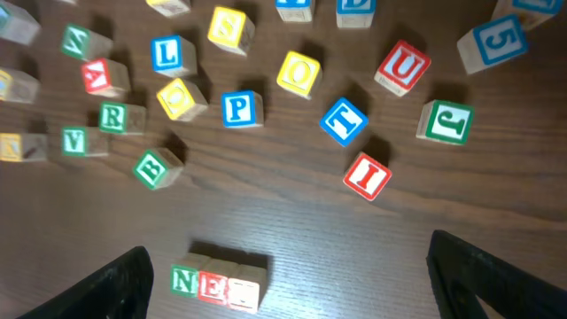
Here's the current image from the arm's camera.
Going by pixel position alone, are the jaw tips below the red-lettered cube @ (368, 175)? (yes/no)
yes
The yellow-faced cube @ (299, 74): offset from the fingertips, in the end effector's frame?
right: 0.6 in / up: 1.4 in / forward: 7.0 in
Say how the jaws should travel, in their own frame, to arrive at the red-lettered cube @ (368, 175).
right: 2.8 in / down: 1.6 in / forward: 5.4 in
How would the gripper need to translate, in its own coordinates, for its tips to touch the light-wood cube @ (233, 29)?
left: 1.7 in / up: 2.7 in / forward: 8.0 in
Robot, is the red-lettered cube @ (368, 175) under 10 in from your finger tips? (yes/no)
yes
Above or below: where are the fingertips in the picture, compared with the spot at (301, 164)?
below
